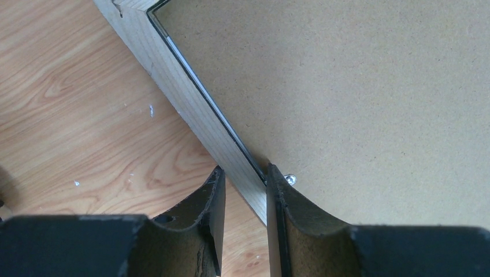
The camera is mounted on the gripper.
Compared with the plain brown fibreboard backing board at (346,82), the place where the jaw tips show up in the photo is lower.
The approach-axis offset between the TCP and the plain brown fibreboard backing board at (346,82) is 3.9 cm.
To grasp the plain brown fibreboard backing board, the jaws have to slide right.
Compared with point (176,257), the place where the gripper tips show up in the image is higher.
